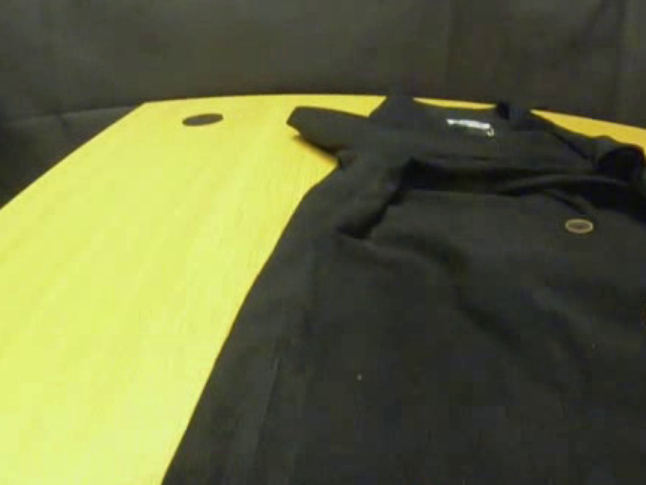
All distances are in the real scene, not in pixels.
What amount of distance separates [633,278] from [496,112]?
0.34m

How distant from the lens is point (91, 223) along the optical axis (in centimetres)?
33.3

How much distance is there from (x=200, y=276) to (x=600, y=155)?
32.9 centimetres

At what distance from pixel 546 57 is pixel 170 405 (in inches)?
29.06

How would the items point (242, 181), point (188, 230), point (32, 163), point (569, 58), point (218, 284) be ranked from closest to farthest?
point (218, 284), point (188, 230), point (242, 181), point (569, 58), point (32, 163)

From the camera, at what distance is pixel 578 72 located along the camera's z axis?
0.63 m

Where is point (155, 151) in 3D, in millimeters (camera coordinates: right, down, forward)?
(-173, -113, 470)

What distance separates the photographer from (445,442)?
16.5cm

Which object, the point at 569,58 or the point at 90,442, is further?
the point at 569,58

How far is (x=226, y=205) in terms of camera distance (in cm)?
35.1

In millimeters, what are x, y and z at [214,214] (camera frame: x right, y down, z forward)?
(-79, -25, 339)

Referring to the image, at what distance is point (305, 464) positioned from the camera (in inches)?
6.18

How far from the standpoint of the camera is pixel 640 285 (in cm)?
23.5

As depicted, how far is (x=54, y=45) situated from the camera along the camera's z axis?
0.64 meters

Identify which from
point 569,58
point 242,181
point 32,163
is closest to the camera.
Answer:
point 242,181

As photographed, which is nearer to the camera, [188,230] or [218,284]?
[218,284]

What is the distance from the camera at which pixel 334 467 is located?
15.6cm

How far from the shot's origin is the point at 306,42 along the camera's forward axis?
66.8cm

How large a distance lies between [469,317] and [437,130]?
0.27 metres

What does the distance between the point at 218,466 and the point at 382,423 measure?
6.8cm

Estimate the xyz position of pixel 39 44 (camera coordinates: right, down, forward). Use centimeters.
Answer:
(-45.8, -40.2, 62.9)

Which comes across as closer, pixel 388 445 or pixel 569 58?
pixel 388 445

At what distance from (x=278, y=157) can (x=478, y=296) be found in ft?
0.87
